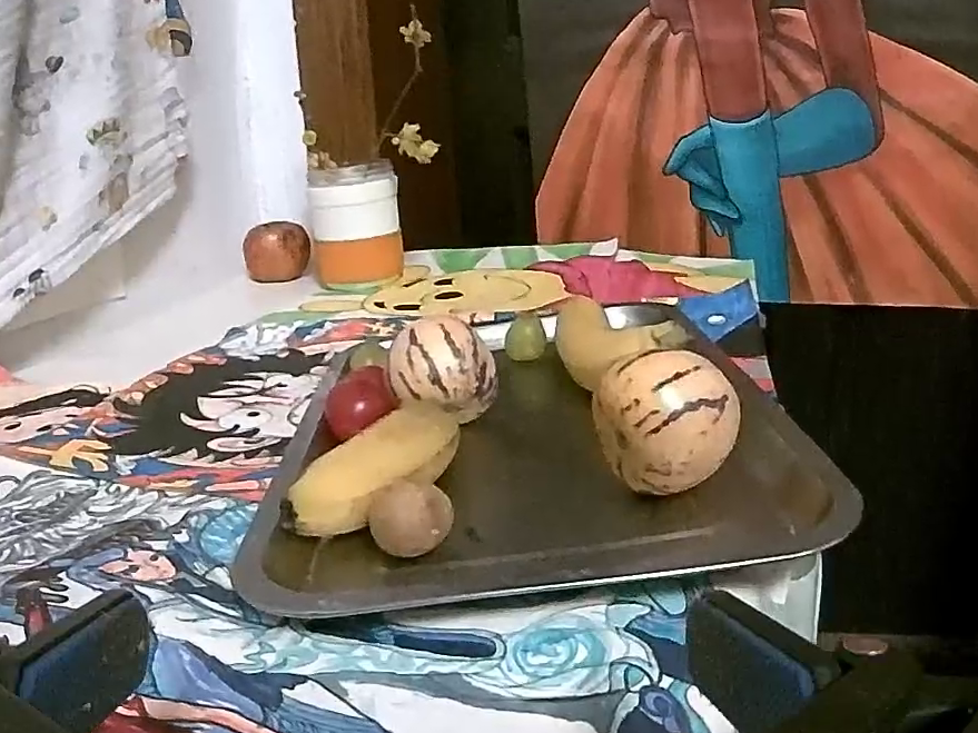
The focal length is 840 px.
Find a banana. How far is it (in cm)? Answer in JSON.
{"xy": [375, 472], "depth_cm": 29.4}
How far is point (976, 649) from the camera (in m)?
0.940
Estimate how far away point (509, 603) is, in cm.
24.3
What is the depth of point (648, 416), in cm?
26.9
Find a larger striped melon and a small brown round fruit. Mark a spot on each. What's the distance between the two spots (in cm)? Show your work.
Larger striped melon: at (667, 418), depth: about 26.7 cm
Small brown round fruit: at (411, 518), depth: about 26.9 cm
Offset in the image plane: about 9.0 cm
Depth offset = 26.9 - 26.7 = 0.2 cm
Straight-line distance = sqrt(offset in the image plane^2 + depth offset^2) = sqrt(9.0^2 + 0.2^2) = 9.0 cm
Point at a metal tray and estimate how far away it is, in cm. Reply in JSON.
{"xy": [798, 511], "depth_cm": 25.8}
